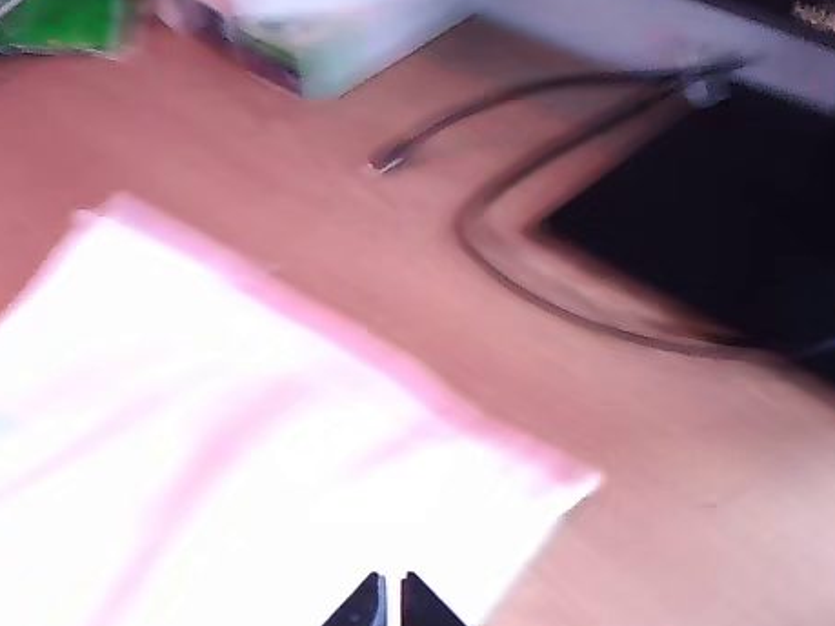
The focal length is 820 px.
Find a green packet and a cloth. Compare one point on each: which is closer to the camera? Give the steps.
Green packet: at (62, 15), depth ≈ 51.2 cm
Cloth: at (53, 557), depth ≈ 28.9 cm
Comparison: 28.9 < 51.2
Answer: cloth
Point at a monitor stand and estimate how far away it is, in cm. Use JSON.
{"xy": [794, 221], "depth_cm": 37.4}
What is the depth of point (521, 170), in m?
0.425
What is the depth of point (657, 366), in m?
0.335
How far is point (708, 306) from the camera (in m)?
0.348
